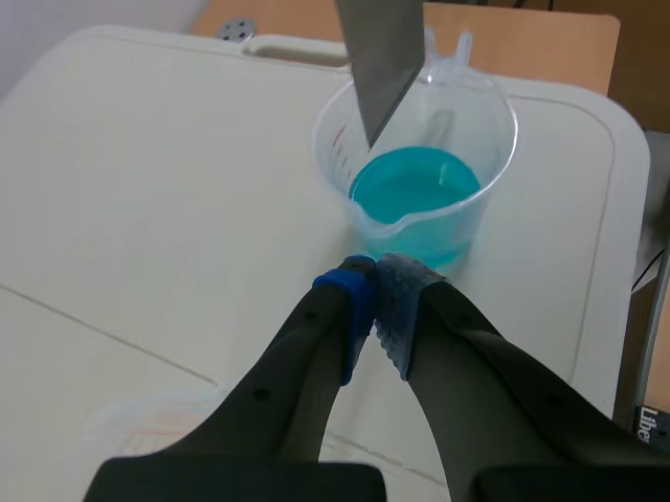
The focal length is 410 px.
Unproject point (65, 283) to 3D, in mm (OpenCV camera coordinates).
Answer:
(-201, 18, 300)

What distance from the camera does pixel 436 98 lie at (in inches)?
9.52

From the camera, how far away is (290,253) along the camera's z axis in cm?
27.5

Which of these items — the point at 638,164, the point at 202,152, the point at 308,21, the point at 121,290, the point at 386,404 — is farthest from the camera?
the point at 308,21

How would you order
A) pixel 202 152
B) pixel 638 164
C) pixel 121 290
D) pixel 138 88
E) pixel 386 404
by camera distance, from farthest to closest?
1. pixel 138 88
2. pixel 202 152
3. pixel 121 290
4. pixel 638 164
5. pixel 386 404

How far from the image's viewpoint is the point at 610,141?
263 mm

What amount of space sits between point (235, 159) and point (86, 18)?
0.483 m

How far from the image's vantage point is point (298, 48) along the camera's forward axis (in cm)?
38.3

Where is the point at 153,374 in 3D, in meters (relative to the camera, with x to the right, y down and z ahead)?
(-0.117, 0.073, 0.258)

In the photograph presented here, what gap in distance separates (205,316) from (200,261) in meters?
0.041

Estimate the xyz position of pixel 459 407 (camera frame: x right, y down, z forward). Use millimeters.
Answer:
(25, 31, 85)

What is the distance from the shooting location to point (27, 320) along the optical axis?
29.3 centimetres

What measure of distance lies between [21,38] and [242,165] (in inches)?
17.86

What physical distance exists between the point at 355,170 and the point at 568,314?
0.148 meters

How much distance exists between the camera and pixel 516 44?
0.654 m

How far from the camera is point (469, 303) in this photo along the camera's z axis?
98 mm

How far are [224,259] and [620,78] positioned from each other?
3.015ft

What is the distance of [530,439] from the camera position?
0.062m

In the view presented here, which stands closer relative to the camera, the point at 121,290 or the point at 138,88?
the point at 121,290

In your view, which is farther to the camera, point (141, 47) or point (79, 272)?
point (141, 47)

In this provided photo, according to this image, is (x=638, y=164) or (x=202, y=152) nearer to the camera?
(x=638, y=164)

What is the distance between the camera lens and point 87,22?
1.946 ft

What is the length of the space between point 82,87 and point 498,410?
46.6cm
